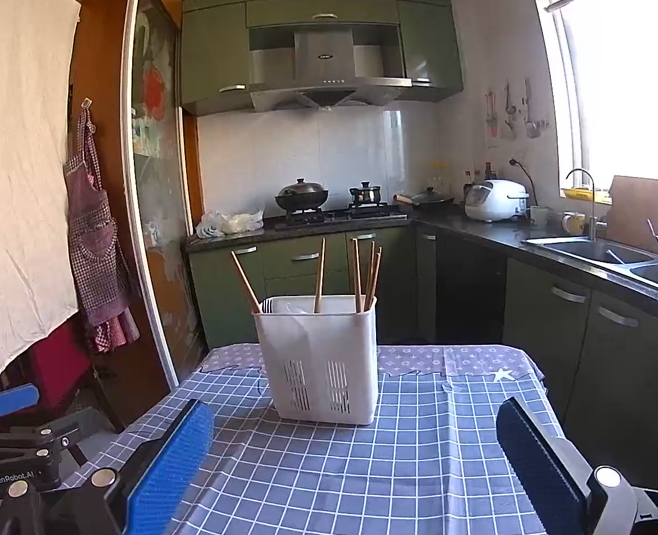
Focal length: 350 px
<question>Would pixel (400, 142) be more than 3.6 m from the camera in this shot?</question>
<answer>Nope.</answer>
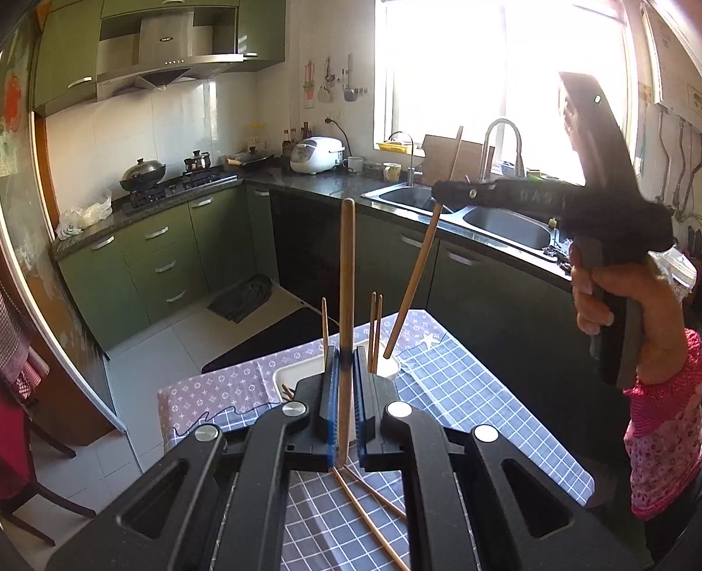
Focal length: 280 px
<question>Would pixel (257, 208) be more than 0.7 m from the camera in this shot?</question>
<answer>Yep.</answer>
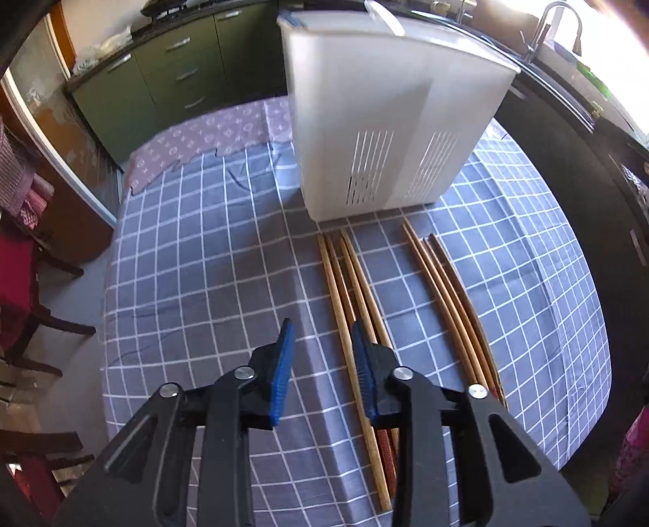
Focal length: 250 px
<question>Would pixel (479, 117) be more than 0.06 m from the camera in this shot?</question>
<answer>Yep.</answer>
